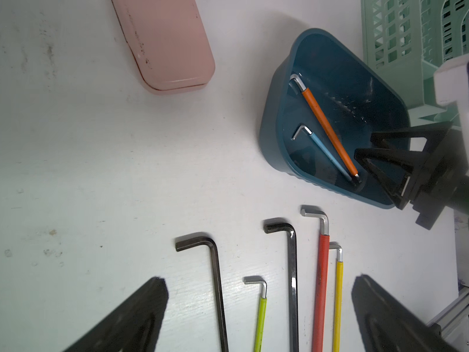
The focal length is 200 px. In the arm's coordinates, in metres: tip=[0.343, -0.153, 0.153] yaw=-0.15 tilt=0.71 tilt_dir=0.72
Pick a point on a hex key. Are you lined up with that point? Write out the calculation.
Hex key: at (202, 240)
Going straight down, the gripper lands at: (199, 229)
Error right in the image ≈ 0.002 m
Error up in the image ≈ -0.010 m
Image right, in the arm's axes = (cos(yaw), sin(yaw)) = (cos(-0.15), sin(-0.15)) = (0.989, -0.149)
Image up, in the arm's axes = (-sin(yaw), cos(yaw)) = (0.149, 0.989)
Move = error right × image right + error up × image up = 0.002 × (0.989, -0.149) + (-0.010) × (0.149, 0.989) = (0.000, -0.010) m
Goal = tip + move = (0.343, -0.153) + (0.000, -0.010) = (0.343, -0.163) m
Length of the move = √(0.000² + (-0.010)²) = 0.010 m
Lined up (within 0.02 m)? 0.010 < 0.02, so yes
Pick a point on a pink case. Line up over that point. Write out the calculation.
Pink case: at (161, 25)
Going straight down, the gripper lands at: (199, 229)
Error right in the image ≈ -0.042 m
Error up in the image ≈ 0.184 m
Image right, in the arm's axes = (cos(yaw), sin(yaw)) = (cos(-0.15), sin(-0.15)) = (0.989, -0.149)
Image up, in the arm's axes = (-sin(yaw), cos(yaw)) = (0.149, 0.989)
Move = error right × image right + error up × image up = -0.042 × (0.989, -0.149) + 0.184 × (0.149, 0.989) = (-0.014, 0.188) m
Goal = tip + move = (0.343, -0.153) + (-0.014, 0.188) = (0.329, 0.035) m
Length of the move = √((-0.014)² + 0.188²) = 0.189 m
Already lined up (within 0.02 m)? 0.189 ≥ 0.02, so no
